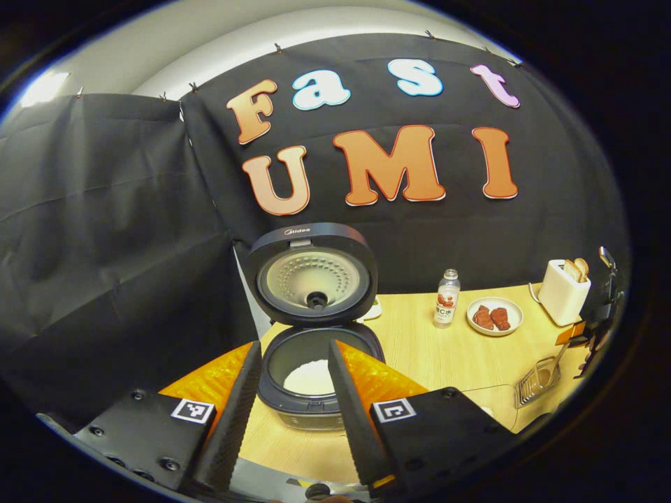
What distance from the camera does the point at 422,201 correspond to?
2.325 feet

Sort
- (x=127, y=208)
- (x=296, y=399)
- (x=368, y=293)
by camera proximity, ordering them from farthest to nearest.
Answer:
(x=127, y=208) > (x=368, y=293) > (x=296, y=399)

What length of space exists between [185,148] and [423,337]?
134.6 centimetres

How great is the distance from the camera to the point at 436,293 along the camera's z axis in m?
0.79

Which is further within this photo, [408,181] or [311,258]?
[408,181]

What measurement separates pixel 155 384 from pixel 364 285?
0.84m

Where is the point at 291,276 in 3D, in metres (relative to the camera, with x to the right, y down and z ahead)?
(-0.077, 0.050, 0.382)

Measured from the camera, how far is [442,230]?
0.72 meters

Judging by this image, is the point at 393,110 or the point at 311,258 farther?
the point at 393,110

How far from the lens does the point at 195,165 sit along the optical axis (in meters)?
0.88

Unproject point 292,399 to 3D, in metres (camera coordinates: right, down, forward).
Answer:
(-0.054, 0.269, 0.277)

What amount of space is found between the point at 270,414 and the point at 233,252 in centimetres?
90.2

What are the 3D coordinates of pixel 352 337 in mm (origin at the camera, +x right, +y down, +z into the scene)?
(41, 197, 423)

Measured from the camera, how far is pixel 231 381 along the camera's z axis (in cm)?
8.3

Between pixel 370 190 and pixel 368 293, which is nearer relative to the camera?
pixel 368 293

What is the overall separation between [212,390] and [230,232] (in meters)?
1.10

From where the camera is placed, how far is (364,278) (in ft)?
1.26

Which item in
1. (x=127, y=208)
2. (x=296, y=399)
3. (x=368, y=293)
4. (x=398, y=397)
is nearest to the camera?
(x=398, y=397)

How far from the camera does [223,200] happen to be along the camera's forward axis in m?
0.98

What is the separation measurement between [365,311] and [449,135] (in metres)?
0.68

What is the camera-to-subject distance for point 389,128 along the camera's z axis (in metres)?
0.64

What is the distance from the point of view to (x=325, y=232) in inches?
12.32

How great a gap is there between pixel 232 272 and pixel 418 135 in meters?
1.07
